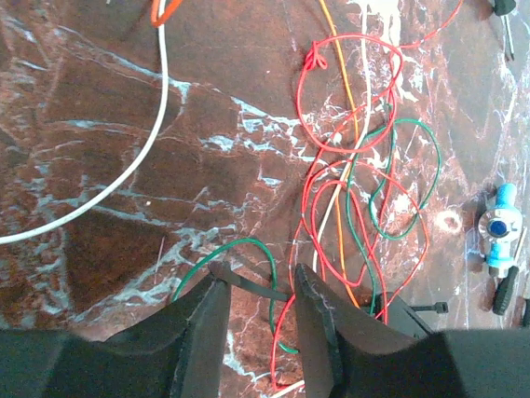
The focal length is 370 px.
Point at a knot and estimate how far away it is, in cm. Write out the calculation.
Location: (313, 60)
Endpoints: (314, 41), (315, 66)
Apparent size = sqrt((315 - 314)^2 + (66 - 41)^2) = 25 px
Real size: about 1.3 cm
Distance = focal length * real size / apparent size = 370 * 1.3 / 25 = 19.2 cm
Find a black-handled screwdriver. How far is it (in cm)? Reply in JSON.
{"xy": [506, 289], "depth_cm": 47.8}
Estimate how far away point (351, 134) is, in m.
0.224
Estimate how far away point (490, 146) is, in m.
0.396
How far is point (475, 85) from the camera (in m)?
0.346
